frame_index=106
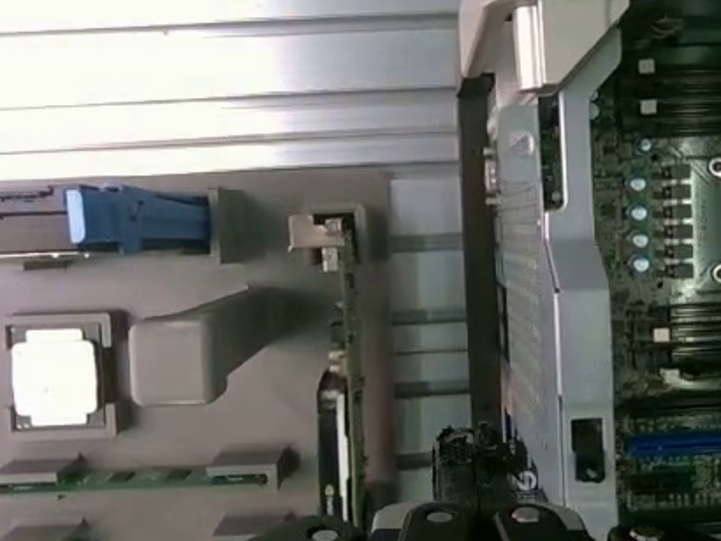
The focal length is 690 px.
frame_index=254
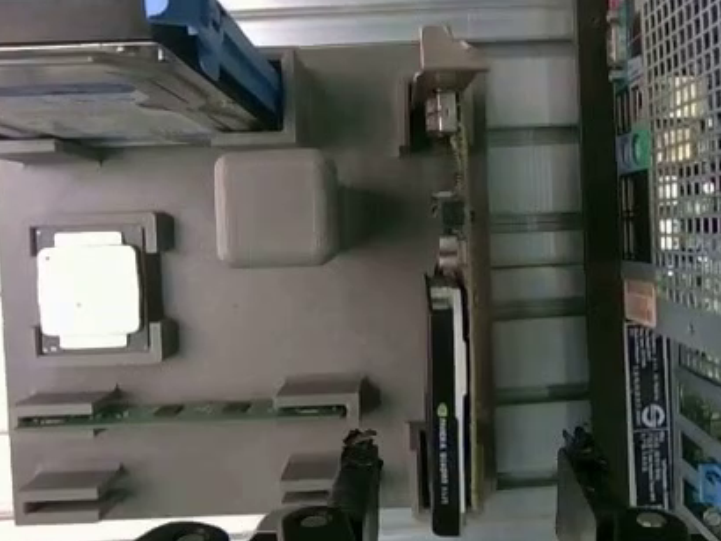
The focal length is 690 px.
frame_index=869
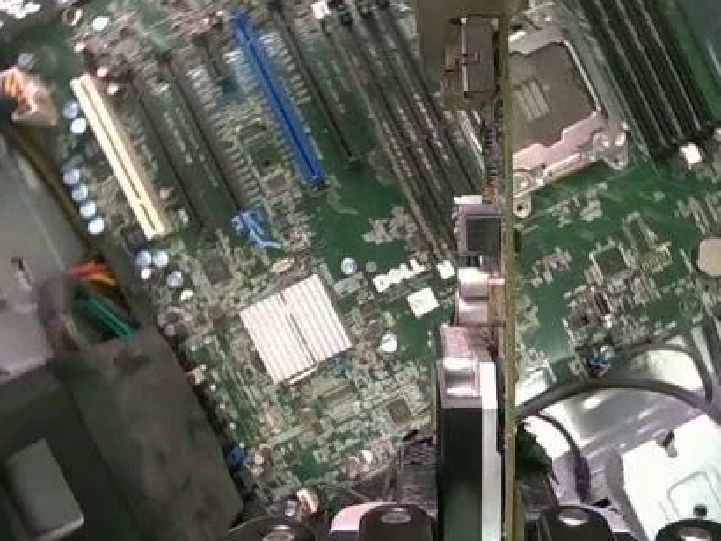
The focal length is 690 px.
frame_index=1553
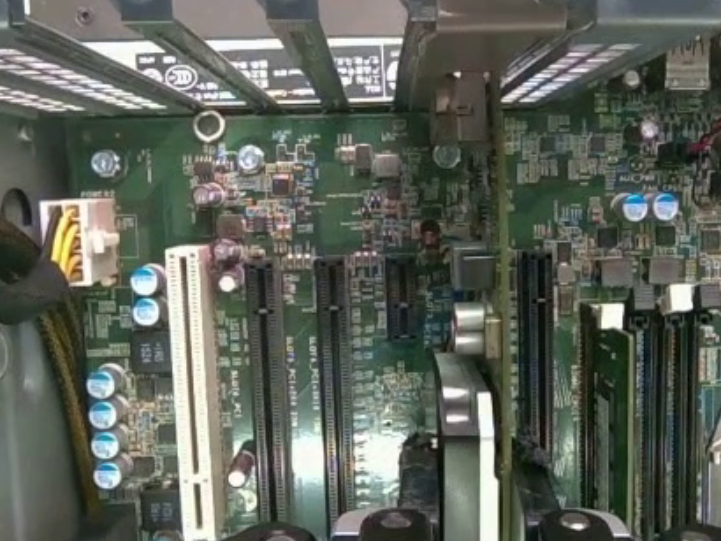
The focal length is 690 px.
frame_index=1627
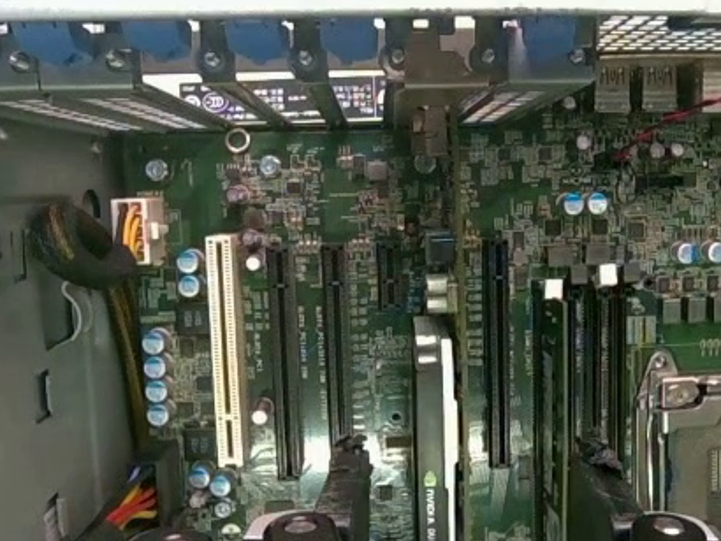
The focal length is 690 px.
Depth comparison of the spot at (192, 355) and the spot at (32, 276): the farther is the spot at (192, 355).
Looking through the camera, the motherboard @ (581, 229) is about 26 cm away.
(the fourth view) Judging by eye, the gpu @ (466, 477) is 14 cm from the camera.
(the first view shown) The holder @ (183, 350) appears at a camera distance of 24 cm.
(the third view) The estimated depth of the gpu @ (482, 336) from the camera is 15 cm.
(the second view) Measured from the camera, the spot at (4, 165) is 32 cm away.
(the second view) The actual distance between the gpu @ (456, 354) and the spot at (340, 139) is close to 12 cm.
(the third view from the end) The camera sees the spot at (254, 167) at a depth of 36 cm.
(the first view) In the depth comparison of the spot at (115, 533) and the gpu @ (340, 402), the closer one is the gpu @ (340, 402).
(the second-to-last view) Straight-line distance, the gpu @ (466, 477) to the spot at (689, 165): 13 cm.
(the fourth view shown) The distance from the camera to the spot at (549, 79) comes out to 15 cm.
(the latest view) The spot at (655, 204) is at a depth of 26 cm.
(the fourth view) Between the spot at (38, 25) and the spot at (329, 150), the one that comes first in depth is the spot at (38, 25).
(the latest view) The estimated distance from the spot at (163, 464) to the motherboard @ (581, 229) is 18 cm.
